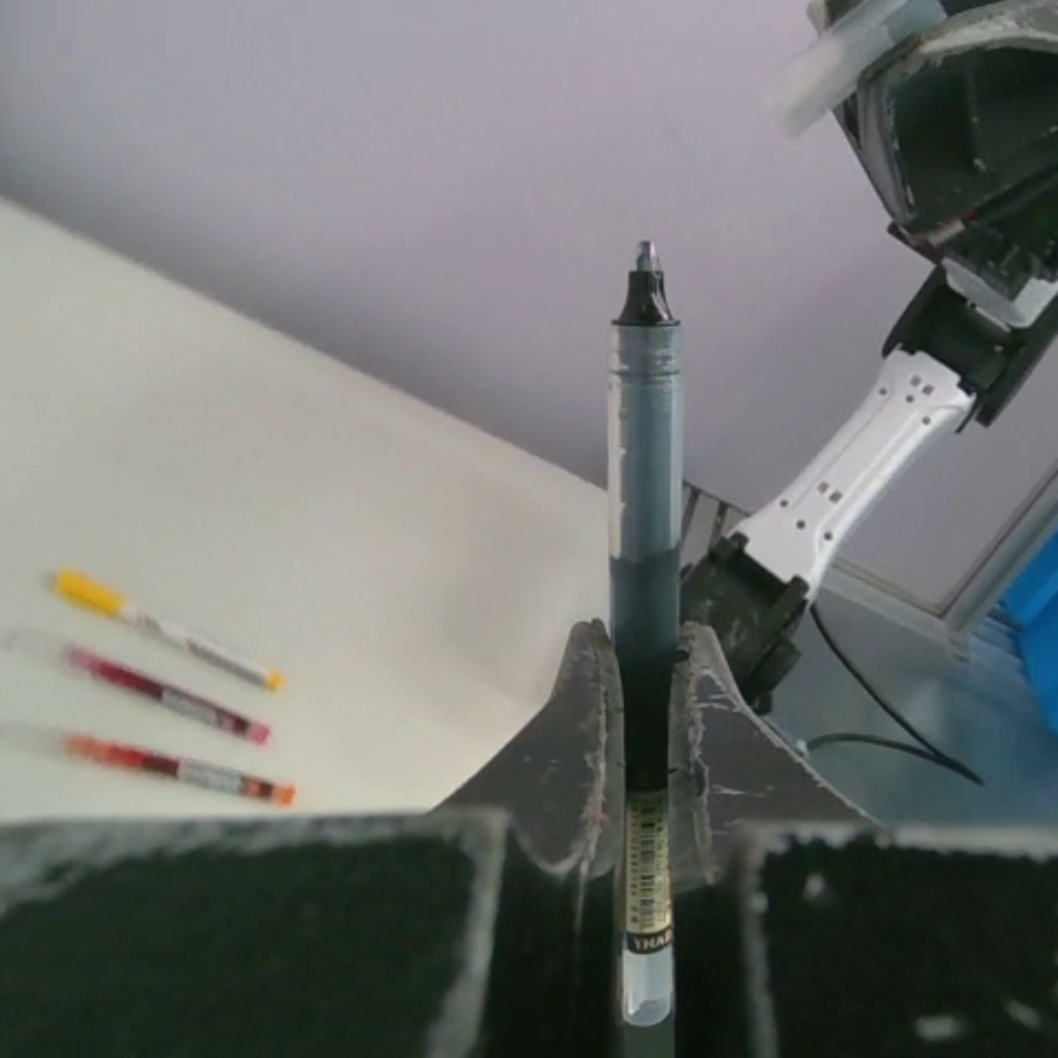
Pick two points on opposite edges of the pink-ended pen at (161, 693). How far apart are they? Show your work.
Actual span ≈ 12.0 cm
Edges: (63, 652), (268, 738)
Span in pixels = √((268 − 63)² + (738 − 652)²) = 222 px
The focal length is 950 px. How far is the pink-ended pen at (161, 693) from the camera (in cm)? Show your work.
Distance = focal length × actual span ÷ span in pixels = 950 × 12.0 ÷ 222 = 51.4 cm
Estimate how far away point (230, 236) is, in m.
0.86
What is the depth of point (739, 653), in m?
0.55
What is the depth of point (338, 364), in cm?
84.0
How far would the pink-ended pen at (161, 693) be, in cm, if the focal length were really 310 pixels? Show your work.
Distance = focal length × actual span ÷ span in pixels = 310 × 12.0 ÷ 222 = 16.8 cm
